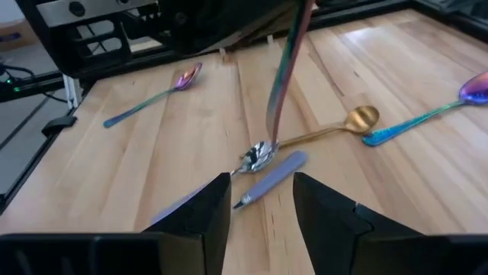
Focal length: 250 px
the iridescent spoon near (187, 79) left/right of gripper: Left
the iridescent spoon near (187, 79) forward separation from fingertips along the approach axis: 37.7 cm
